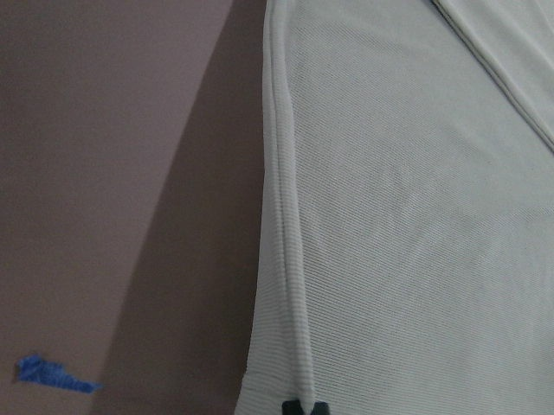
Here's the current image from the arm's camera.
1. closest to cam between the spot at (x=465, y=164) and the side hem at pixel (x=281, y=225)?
the side hem at pixel (x=281, y=225)
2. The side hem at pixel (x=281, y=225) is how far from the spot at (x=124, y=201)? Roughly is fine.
3 in
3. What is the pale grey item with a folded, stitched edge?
It is a piece of fabric, possibly a garment.
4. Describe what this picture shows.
A close view of pale grey fabric with a hemmed edge lying on a dull brownish surface, with a small scrap of blue at the lower left and dark tips at the bottom edge.
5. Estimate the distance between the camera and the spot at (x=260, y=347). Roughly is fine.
7 in
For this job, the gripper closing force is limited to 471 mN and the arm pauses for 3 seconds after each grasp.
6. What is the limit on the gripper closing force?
471 mN
